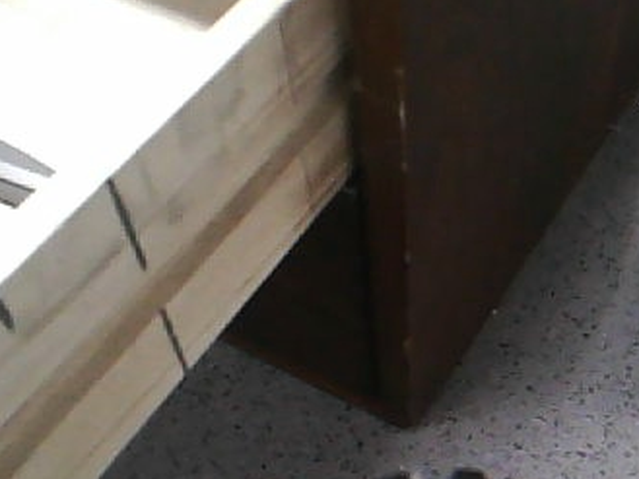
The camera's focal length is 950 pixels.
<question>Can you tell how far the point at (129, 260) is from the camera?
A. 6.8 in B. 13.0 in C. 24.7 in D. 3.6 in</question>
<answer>A.</answer>
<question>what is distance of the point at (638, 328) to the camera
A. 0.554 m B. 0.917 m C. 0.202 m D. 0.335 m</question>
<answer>D.</answer>
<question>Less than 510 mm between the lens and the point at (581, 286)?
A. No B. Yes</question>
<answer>B.</answer>
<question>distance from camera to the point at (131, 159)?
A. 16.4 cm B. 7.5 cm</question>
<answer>A.</answer>
